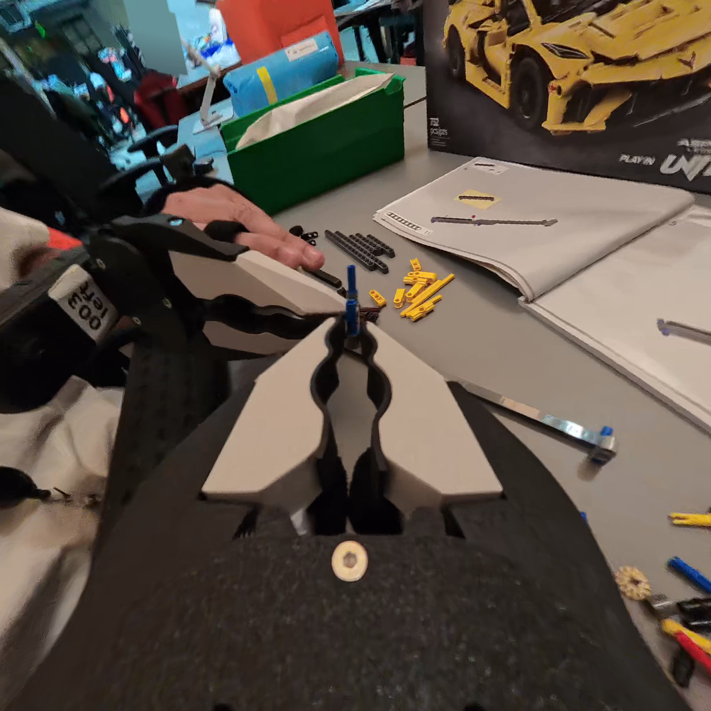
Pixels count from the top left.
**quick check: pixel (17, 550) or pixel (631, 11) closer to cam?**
Pixel (17, 550)

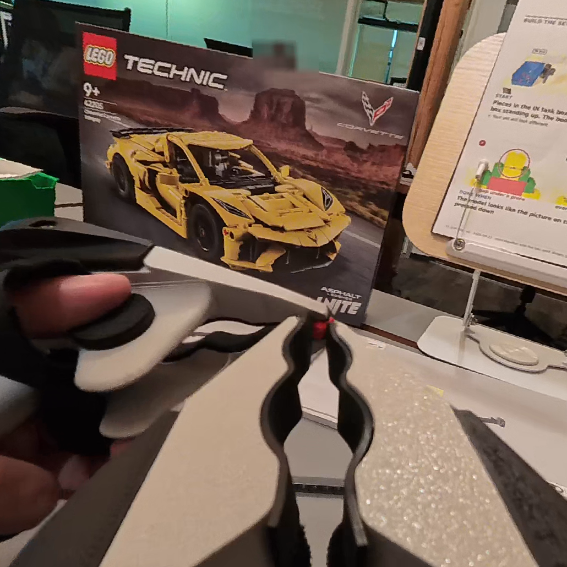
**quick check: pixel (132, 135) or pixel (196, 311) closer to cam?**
Pixel (196, 311)

